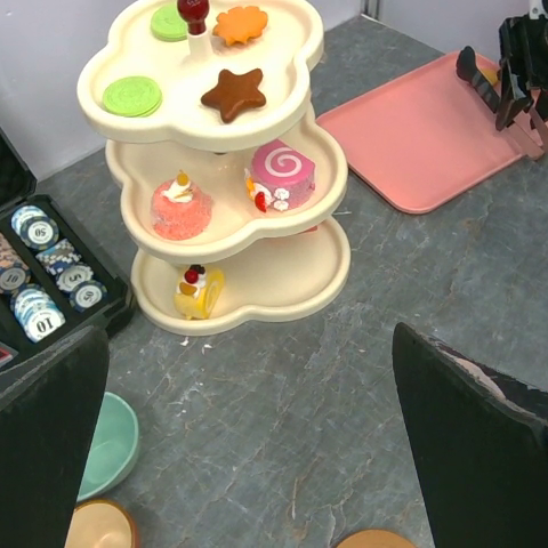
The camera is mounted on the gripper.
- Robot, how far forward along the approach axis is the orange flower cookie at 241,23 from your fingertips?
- about 32.8 centimetres
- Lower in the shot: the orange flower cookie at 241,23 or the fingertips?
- the fingertips
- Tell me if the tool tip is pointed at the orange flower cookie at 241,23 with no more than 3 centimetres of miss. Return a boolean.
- false
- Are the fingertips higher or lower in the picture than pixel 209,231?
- lower
